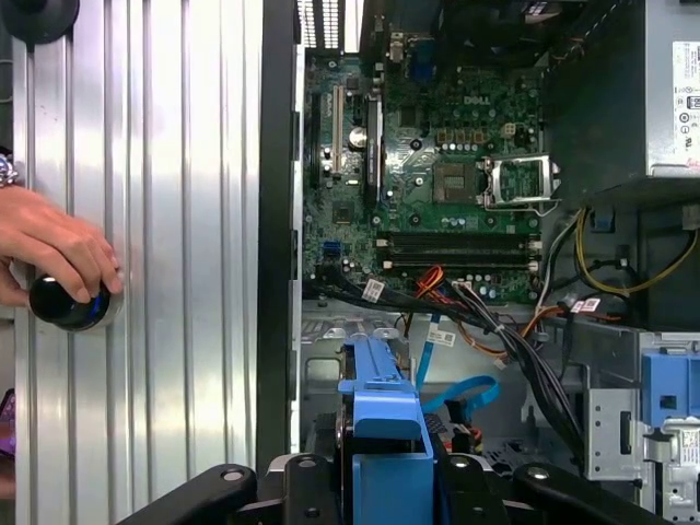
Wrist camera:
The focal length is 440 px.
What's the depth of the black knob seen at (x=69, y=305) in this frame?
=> 0.392 meters
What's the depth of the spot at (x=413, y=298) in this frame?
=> 0.356 meters
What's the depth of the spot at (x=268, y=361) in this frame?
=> 0.269 meters
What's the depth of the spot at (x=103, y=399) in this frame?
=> 0.442 meters
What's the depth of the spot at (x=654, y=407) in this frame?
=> 0.277 meters
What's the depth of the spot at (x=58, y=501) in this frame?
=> 0.438 meters
